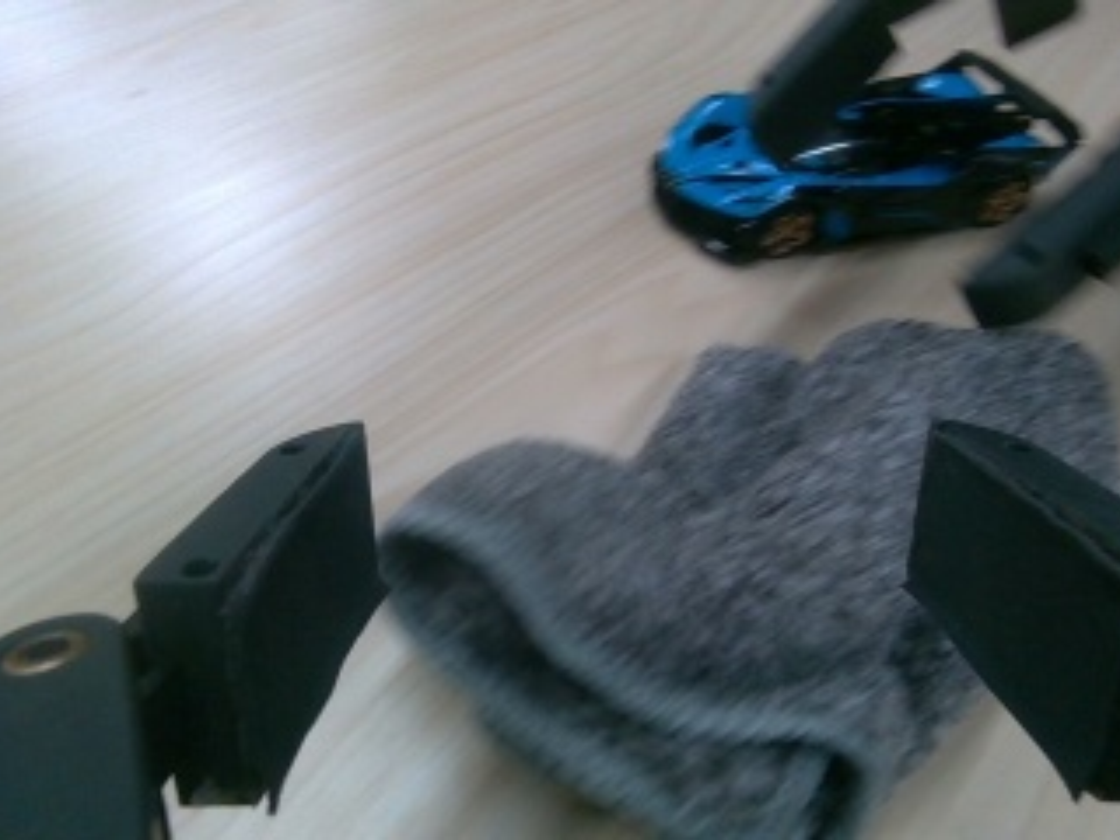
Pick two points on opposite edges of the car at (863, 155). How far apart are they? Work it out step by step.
Physical size ≈ 15.2 cm
Edge pixels: (655, 187), (1077, 124)
Apparent size = √((1077 − 655)² + (187 − 124)²) = 427 px
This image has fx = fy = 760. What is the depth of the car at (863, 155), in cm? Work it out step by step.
Distance from the camera = focal length × physical size ÷ apparent size = 760 × 15.2 ÷ 427 = 27.1 cm
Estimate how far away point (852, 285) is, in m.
0.254
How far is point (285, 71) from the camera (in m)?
0.305
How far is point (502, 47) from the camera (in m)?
0.333
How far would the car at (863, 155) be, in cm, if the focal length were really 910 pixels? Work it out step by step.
Distance from the camera = focal length × physical size ÷ apparent size = 910 × 15.2 ÷ 427 = 32.4 cm
